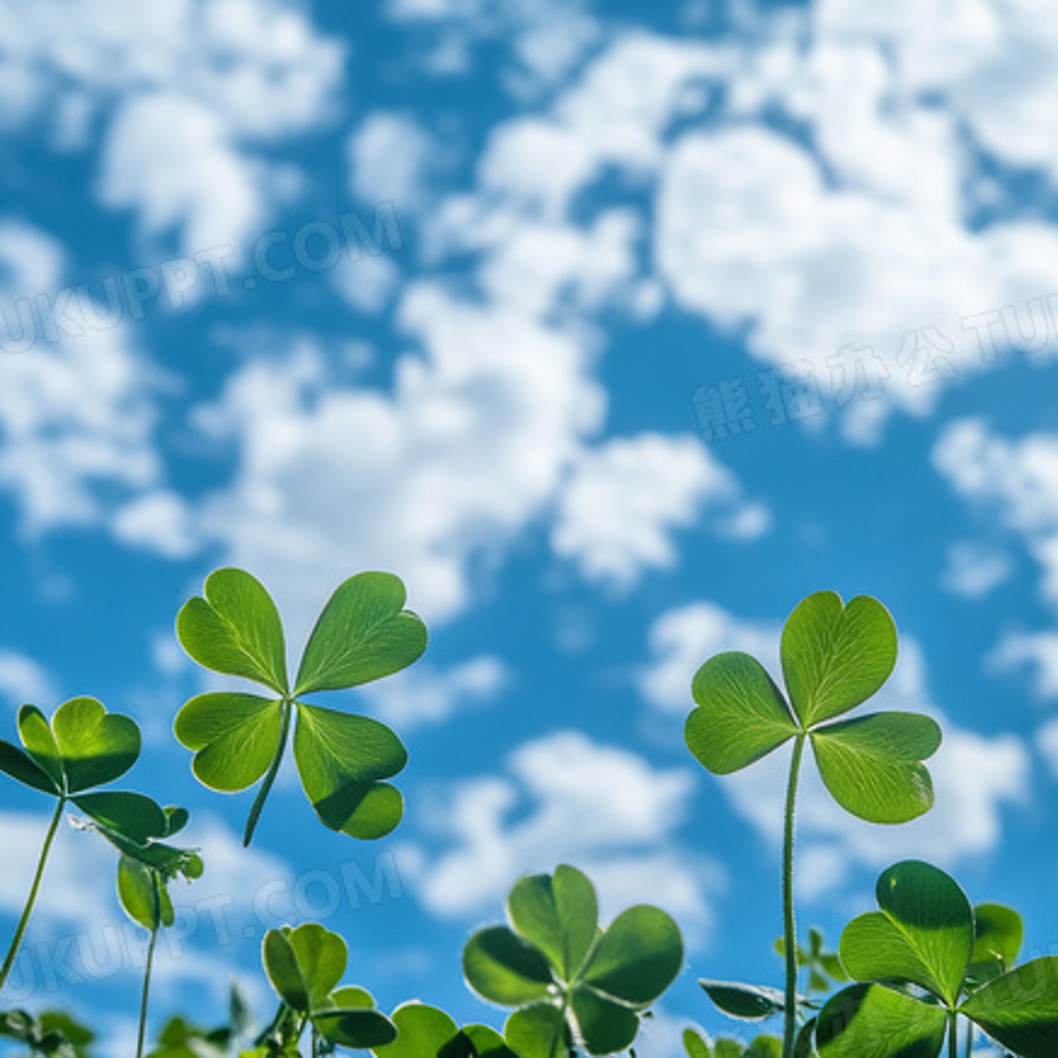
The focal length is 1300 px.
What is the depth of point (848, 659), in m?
0.152
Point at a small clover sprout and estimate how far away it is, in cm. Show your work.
Location: (269, 717)
Edges: (236, 570), (369, 836)
Size in the image = sqrt((369 - 236)^2 + (836 - 570)^2) = 297 px
Real size ≈ 4.0 cm
Distance from the camera = focal length * real size / size in the image = 1300 * 4.0 / 297 = 17.5 cm
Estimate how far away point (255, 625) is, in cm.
17.5
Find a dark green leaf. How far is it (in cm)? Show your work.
Location: (361, 635)
Edges: (296, 693), (405, 596)
Size in the image = sqrt((405 - 296)^2 + (693 - 596)^2) = 146 px
Real size ≈ 2.0 cm
Distance from the camera = focal length * real size / size in the image = 1300 * 2.0 / 146 = 17.8 cm
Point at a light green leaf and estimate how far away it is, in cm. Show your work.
Location: (836, 654)
Edges: (800, 720), (870, 599)
Size in the image = sqrt((870 - 800)^2 + (720 - 599)^2) = 140 px
Real size ≈ 1.6 cm
Distance from the camera = focal length * real size / size in the image = 1300 * 1.6 / 140 = 14.9 cm
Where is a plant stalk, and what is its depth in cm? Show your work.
Location: (267, 778)
Edges: (245, 846), (286, 700)
Size in the image = sqrt((286 - 245)^2 + (846 - 700)^2) = 152 px
Real size ≈ 1.6 cm
Distance from the camera = focal length * real size / size in the image = 1300 * 1.6 / 152 = 13.7 cm
